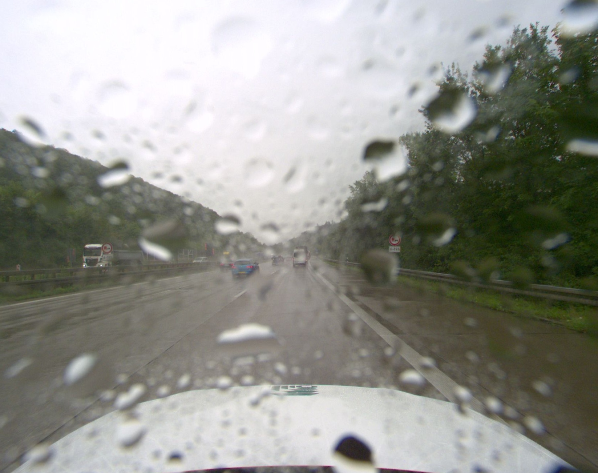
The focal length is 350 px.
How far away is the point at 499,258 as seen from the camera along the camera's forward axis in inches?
674

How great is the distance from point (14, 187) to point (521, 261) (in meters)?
58.3

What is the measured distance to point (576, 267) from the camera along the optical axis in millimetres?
13603

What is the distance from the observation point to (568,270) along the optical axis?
1398cm

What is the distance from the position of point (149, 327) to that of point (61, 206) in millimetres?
61086

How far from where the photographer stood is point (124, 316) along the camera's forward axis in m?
22.4

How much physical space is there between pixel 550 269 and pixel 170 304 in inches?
618

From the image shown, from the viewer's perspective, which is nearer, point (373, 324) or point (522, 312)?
point (373, 324)

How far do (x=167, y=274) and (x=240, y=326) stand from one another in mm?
24196

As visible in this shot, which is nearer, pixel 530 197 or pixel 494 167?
pixel 530 197

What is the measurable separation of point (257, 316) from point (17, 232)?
53161 mm

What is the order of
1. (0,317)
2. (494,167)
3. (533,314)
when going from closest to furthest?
(533,314) < (0,317) < (494,167)

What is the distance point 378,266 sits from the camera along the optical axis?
76.3ft

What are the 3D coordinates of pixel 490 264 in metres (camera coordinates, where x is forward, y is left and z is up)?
(19.32, -10.21, -1.51)

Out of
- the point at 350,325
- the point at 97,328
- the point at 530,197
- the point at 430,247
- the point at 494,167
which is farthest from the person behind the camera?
the point at 430,247

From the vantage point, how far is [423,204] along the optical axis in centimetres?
2727

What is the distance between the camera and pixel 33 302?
12.8 m

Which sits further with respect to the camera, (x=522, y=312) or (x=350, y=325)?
(x=522, y=312)

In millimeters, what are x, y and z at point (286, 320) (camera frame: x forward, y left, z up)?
(8387, 323, -2000)

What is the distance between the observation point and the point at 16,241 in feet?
142

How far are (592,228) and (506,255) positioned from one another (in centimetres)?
326

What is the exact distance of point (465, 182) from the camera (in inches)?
874

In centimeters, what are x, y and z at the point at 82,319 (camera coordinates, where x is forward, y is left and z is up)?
(2156, 1380, -521)
